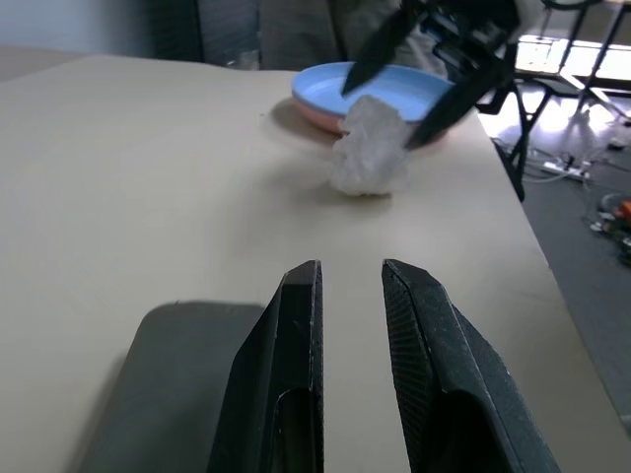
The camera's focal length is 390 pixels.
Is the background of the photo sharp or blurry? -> It is blurry.
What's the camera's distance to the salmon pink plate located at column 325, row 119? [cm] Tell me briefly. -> Its depth is about 37.0 centimeters.
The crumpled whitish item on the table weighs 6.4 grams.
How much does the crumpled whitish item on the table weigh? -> The crumpled whitish item weighs 6.4 grams.
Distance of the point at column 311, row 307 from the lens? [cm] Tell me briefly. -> About 7.2 centimeters.
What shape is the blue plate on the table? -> The blue plate is round.
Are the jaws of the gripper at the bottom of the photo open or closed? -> They are open.
